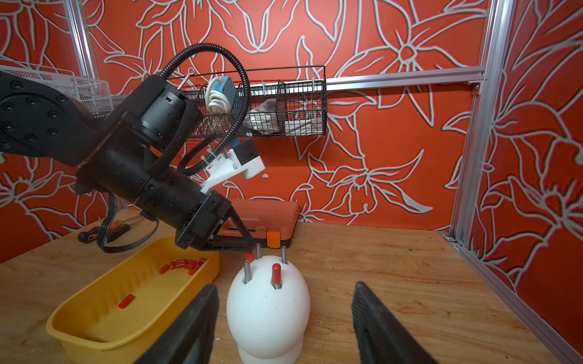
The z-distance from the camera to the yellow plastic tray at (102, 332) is 13.0 inches.
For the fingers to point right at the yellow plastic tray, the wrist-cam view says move down.
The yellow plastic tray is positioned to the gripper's left.
